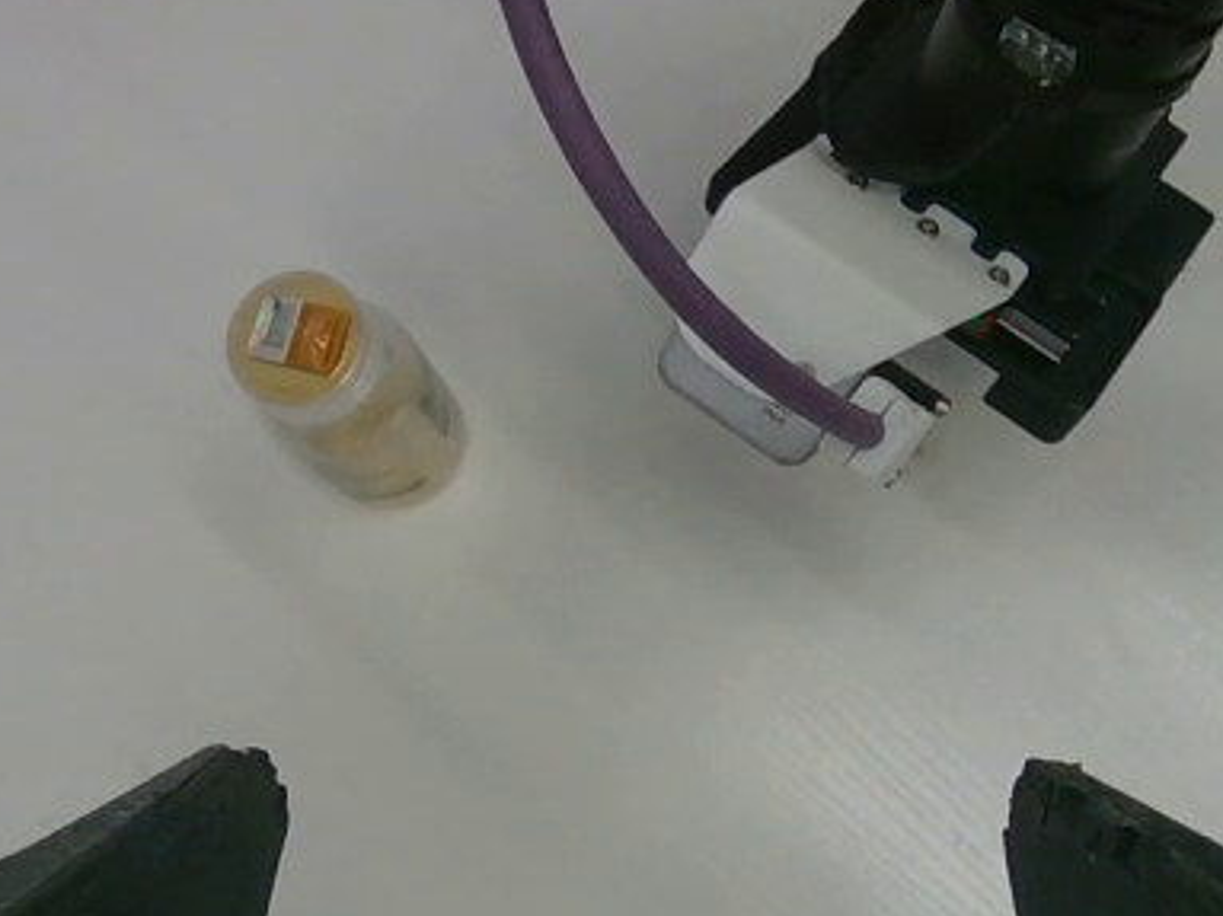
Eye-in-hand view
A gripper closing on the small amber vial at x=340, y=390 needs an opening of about 46 millimetres.
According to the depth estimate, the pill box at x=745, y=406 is 274 millimetres from the camera.
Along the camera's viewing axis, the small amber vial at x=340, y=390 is 340 millimetres out.
